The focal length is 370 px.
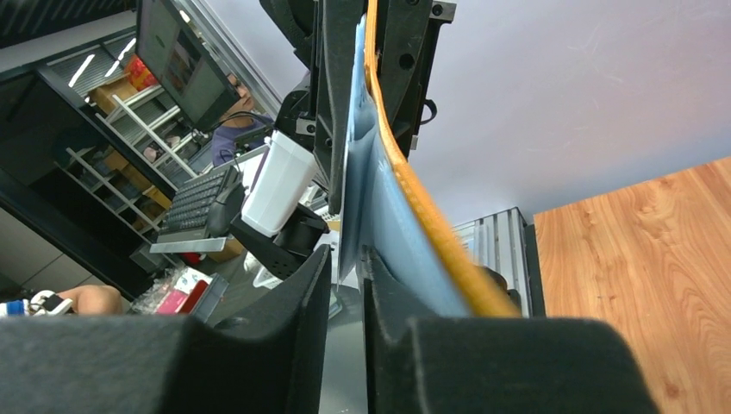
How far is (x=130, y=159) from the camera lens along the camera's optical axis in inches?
151.87

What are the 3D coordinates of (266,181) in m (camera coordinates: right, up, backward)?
(-0.108, 0.027, -0.422)

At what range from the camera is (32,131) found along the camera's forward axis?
341.6 cm

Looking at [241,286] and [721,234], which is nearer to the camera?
[721,234]

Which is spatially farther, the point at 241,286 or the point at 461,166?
the point at 241,286

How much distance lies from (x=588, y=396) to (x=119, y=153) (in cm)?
463.9

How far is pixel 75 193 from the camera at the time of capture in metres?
3.601

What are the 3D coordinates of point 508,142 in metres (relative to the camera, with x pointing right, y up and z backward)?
(0.263, 0.112, -0.665)

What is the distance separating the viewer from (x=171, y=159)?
4165mm

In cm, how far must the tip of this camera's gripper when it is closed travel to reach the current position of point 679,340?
47.2

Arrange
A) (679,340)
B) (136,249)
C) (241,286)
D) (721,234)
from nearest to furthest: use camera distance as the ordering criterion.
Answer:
(679,340), (721,234), (241,286), (136,249)

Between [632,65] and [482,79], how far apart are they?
0.212m

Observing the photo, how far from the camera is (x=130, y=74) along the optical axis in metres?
3.808

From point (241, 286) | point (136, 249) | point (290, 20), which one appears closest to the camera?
point (290, 20)

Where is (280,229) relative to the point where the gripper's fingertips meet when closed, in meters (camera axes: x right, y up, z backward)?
(-0.100, -0.013, -0.334)

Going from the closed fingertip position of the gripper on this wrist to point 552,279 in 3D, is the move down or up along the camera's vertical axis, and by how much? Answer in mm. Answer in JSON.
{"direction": "down", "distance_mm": 97}

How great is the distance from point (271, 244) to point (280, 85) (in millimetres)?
346

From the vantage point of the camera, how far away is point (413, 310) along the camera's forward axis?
0.082 meters

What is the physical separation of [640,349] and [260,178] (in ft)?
1.595

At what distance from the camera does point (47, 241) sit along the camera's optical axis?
10.778ft

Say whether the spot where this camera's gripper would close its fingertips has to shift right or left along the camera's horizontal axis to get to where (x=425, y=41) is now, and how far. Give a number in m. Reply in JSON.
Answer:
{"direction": "right", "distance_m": 0.042}

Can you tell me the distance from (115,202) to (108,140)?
0.638 meters

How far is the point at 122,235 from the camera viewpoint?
152.20 inches

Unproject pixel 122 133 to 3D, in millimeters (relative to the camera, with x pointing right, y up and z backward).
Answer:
(-2466, 738, -3790)

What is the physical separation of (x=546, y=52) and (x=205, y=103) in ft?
1.882

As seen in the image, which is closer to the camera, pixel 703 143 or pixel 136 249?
pixel 703 143

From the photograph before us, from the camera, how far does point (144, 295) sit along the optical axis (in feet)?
11.558
